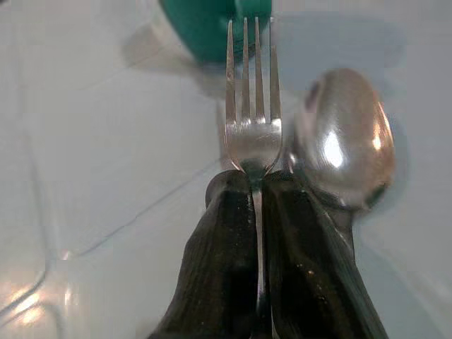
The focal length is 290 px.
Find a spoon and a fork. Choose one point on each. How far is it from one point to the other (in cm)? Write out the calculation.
Spoon: pixel (340, 153), depth ≈ 10.1 cm
Fork: pixel (253, 140), depth ≈ 11.3 cm
Offset in the image plane ≈ 3.0 cm
Depth offset = 11.3 - 10.1 = 1.2 cm
Total distance = sqrt(offset in the image plane^2 + depth offset^2) = sqrt(3.0^2 + 1.2^2) = 3.2 cm
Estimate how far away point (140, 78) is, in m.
0.174
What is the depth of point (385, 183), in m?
0.100
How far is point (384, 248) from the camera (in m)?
0.092
